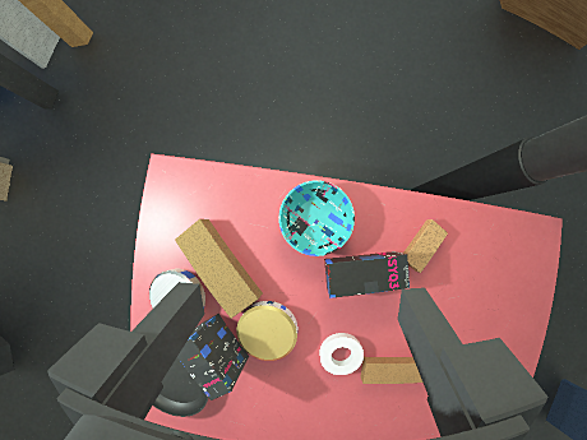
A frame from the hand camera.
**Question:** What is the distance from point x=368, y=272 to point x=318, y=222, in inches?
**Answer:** 4 in

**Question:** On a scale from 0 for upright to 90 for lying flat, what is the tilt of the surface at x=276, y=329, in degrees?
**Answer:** 90 degrees

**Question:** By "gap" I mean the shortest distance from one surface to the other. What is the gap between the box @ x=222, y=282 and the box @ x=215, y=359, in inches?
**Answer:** 1 in

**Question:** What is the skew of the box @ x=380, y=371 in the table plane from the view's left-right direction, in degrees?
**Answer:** 7 degrees

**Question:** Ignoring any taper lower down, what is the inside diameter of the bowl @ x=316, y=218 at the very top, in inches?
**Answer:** 4 in

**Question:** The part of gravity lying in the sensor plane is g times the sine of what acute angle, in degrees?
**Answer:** 4 degrees

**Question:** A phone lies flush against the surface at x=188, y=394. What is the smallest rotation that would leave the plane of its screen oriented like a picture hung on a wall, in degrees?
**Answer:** 89 degrees

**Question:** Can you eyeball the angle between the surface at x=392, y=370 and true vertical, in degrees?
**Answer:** 88 degrees

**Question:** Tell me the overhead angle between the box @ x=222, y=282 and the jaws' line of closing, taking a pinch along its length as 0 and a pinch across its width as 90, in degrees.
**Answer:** 52 degrees

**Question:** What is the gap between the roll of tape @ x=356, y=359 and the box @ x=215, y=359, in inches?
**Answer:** 4 in

